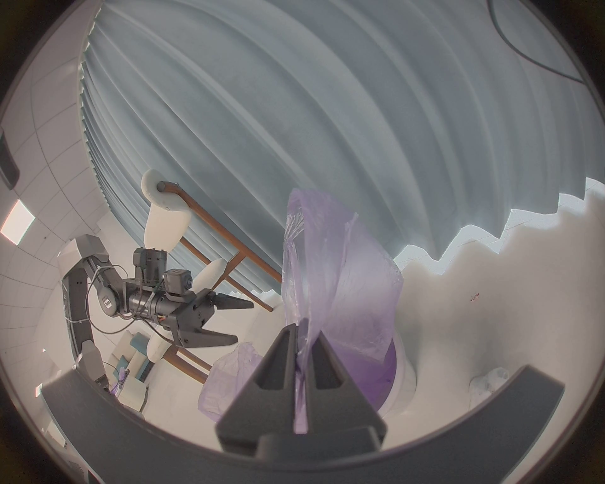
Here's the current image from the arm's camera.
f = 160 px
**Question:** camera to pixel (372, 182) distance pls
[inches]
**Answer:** About 16.8 inches from the camera.

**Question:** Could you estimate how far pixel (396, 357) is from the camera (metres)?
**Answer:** Roughly 0.169 metres from the viewpoint.

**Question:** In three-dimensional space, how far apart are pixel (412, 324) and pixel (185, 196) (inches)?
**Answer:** Close to 30.2 inches.

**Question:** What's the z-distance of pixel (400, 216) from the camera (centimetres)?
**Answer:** Somewhere near 45.3 centimetres.

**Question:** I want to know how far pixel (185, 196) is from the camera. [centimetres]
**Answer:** Its depth is about 43.7 centimetres.

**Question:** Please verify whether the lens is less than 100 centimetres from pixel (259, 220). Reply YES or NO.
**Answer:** YES

